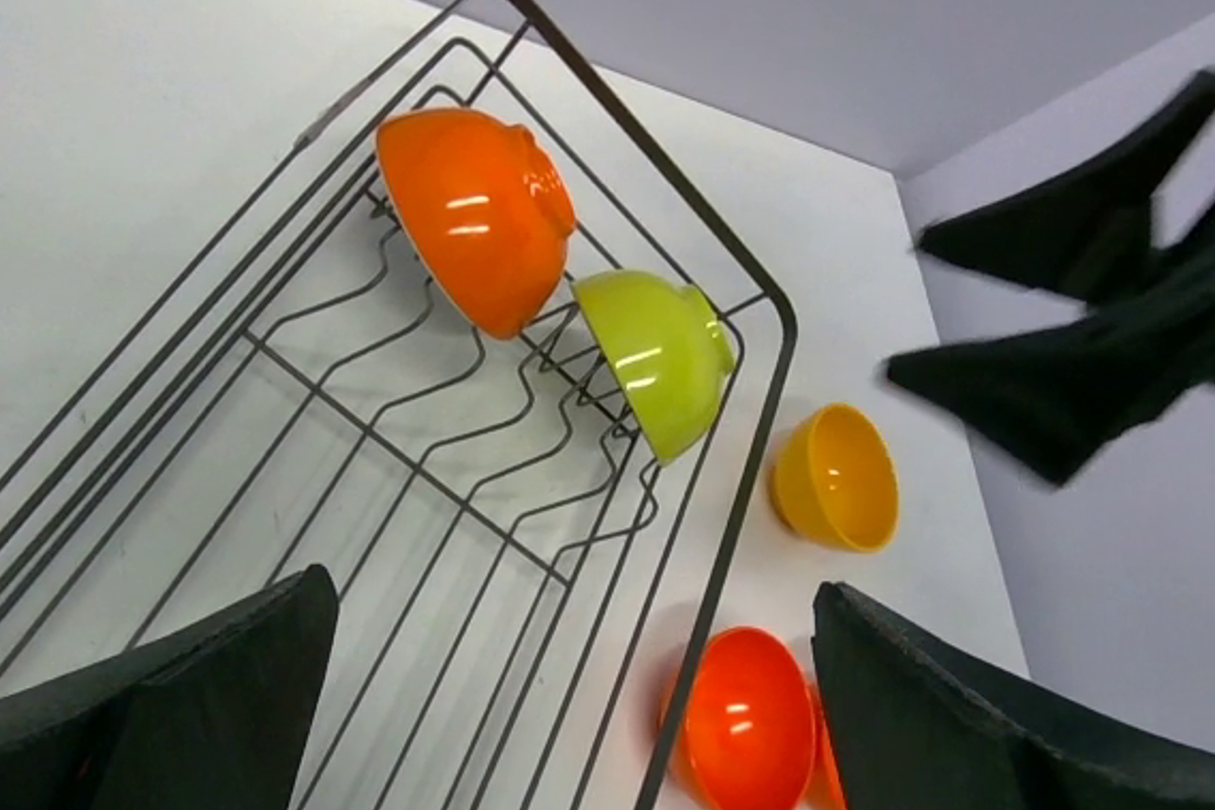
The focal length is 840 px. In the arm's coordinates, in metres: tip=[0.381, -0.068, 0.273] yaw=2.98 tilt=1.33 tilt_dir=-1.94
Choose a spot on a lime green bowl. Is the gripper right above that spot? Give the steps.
Lime green bowl: pixel (657, 330)
Spot straight below the gripper: (181, 713)
Offset right in the picture ≈ 0.153 m
Offset up in the picture ≈ 0.186 m
Picture right, in the arm's axes = (cos(yaw), sin(yaw)) = (cos(2.98), sin(2.98)) = (-0.987, 0.161)
Picture up, in the arm's axes = (-sin(yaw), cos(yaw)) = (-0.161, -0.987)
Move = offset right * picture right + offset up * picture up = 0.153 * (-0.987, 0.161) + 0.186 * (-0.161, -0.987) = (-0.181, -0.159) m
Target = tip + move = (0.381, -0.068) + (-0.181, -0.159) = (0.200, -0.227) m
Length of the move = sqrt((-0.181)^2 + (-0.159)^2) = 0.241 m
Lined up (within 0.02 m)? 0.241 >= 0.02, so no
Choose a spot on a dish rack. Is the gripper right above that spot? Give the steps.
Dish rack: pixel (300, 407)
Spot straight below the gripper: (181, 713)
Offset right in the picture ≈ 0.024 m
Offset up in the picture ≈ 0.143 m
Picture right, in the arm's axes = (cos(yaw), sin(yaw)) = (cos(2.98), sin(2.98)) = (-0.987, 0.161)
Picture up, in the arm's axes = (-sin(yaw), cos(yaw)) = (-0.161, -0.987)
Move = offset right * picture right + offset up * picture up = 0.024 * (-0.987, 0.161) + 0.143 * (-0.161, -0.987) = (-0.047, -0.137) m
Target = tip + move = (0.381, -0.068) + (-0.047, -0.137) = (0.334, -0.205) m
Length of the move = sqrt((-0.047)^2 + (-0.137)^2) = 0.145 m
Lined up (within 0.02 m)? 0.145 >= 0.02, so no
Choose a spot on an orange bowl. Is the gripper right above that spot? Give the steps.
Orange bowl: pixel (475, 193)
Spot straight below the gripper: (181, 713)
Offset right in the picture ≈ 0.050 m
Offset up in the picture ≈ 0.214 m
Picture right, in the arm's axes = (cos(yaw), sin(yaw)) = (cos(2.98), sin(2.98)) = (-0.987, 0.161)
Picture up, in the arm's axes = (-sin(yaw), cos(yaw)) = (-0.161, -0.987)
Move = offset right * picture right + offset up * picture up = 0.050 * (-0.987, 0.161) + 0.214 * (-0.161, -0.987) = (-0.084, -0.203) m
Target = tip + move = (0.381, -0.068) + (-0.084, -0.203) = (0.297, -0.271) m
Length of the move = sqrt((-0.084)^2 + (-0.203)^2) = 0.220 m
Lined up (within 0.02 m)? 0.220 >= 0.02, so no
